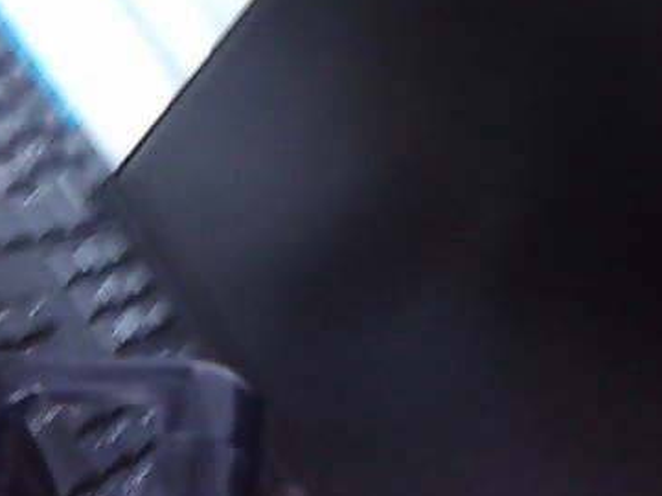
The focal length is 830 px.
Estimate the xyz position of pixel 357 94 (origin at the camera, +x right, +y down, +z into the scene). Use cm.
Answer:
(0.8, -4.9, 26.3)

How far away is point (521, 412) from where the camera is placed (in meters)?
0.251

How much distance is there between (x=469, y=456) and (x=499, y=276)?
2.30 inches

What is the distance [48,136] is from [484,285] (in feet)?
0.867

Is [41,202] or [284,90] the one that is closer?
[284,90]

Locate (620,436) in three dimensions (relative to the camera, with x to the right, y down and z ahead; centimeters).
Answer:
(8.0, 5.2, 23.5)

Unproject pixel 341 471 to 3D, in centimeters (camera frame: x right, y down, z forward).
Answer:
(0.4, 7.6, 29.3)

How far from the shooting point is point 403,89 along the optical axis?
0.831 ft

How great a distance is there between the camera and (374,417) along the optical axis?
281 mm

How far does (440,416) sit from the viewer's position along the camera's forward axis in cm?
26.6

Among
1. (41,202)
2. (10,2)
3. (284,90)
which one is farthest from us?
(10,2)

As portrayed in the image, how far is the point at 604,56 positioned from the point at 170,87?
0.264 meters

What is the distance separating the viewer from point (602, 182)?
0.225 metres

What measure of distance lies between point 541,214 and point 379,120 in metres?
0.059

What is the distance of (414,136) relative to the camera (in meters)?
0.254

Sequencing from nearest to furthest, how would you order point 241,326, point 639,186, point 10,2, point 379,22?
1. point 639,186
2. point 379,22
3. point 241,326
4. point 10,2

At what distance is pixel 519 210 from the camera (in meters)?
0.240

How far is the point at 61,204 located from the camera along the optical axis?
0.399m

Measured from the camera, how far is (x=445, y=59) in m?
0.244

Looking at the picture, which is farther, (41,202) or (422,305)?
(41,202)

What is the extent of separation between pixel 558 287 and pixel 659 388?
0.121 ft

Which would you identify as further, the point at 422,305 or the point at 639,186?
the point at 422,305
